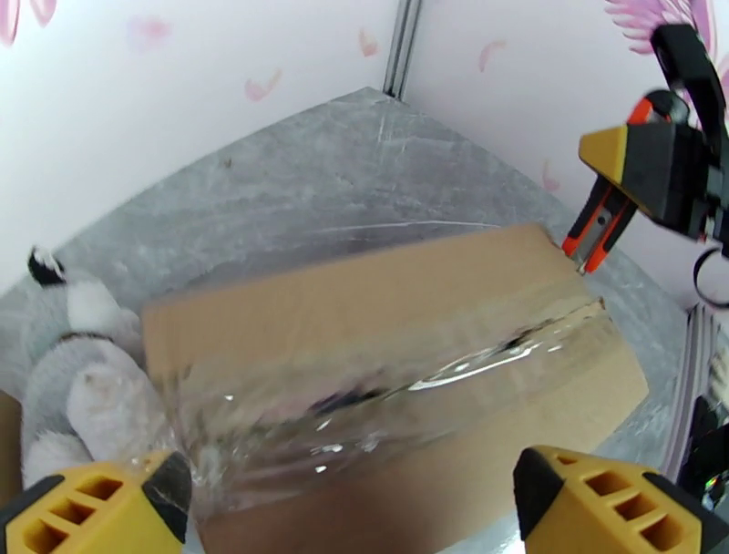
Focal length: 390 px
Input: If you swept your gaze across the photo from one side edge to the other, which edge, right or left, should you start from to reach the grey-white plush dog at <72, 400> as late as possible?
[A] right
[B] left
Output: [A]
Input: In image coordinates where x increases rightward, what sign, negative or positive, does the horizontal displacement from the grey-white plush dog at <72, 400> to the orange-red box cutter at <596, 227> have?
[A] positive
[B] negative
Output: [A]
